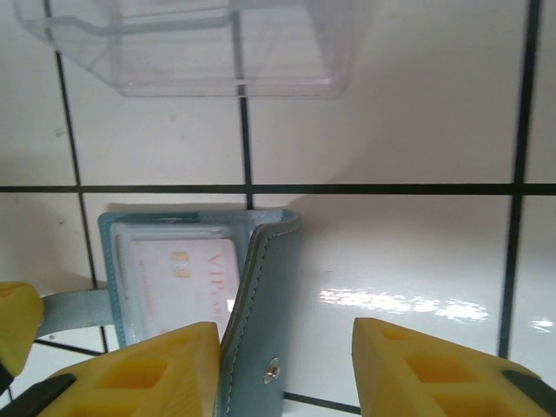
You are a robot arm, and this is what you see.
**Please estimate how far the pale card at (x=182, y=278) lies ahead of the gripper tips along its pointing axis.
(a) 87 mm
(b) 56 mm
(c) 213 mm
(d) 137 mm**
(b)

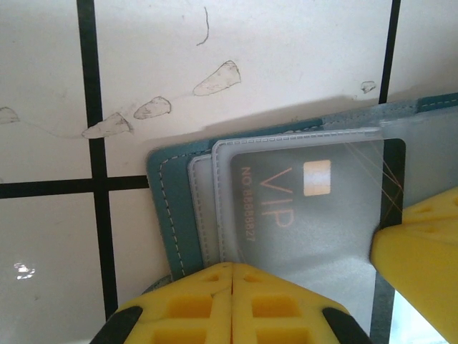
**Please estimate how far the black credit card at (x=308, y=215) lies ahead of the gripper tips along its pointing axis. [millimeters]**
12 mm

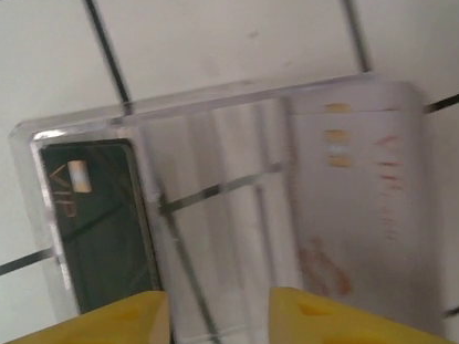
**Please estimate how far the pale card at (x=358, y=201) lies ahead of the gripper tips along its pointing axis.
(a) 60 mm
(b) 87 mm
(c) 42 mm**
(c)

